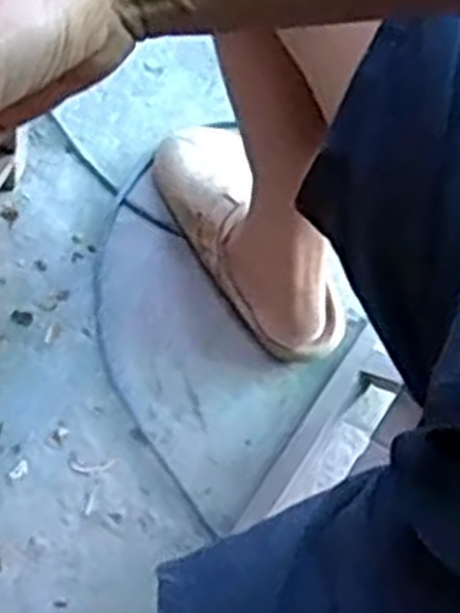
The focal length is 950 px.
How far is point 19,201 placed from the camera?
34.91 inches

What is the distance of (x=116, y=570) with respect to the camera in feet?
2.702

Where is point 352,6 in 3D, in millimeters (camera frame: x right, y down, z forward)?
(41, -102, 325)

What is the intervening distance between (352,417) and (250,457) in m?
0.110

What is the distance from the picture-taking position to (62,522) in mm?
825

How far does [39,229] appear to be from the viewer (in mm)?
883

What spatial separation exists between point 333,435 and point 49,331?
0.901ft

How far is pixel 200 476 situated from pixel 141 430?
0.065 m

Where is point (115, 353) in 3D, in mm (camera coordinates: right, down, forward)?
(-106, 43, 863)

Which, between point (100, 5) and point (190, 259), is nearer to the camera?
point (100, 5)

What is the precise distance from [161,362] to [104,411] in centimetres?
6.9

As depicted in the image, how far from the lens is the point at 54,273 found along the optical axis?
87.4 cm

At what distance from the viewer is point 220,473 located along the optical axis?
2.764 feet

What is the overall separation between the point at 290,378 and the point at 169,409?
115mm

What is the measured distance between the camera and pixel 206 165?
2.920 feet

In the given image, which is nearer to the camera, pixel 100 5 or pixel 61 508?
pixel 100 5

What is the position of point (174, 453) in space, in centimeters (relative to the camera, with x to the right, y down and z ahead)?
(-5.0, 12.9, 84.1)

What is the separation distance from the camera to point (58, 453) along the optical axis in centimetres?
83.2

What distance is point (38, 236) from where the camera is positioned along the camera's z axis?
880mm

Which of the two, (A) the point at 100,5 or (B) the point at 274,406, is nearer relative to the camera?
(A) the point at 100,5

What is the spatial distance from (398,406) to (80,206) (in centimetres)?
42.2
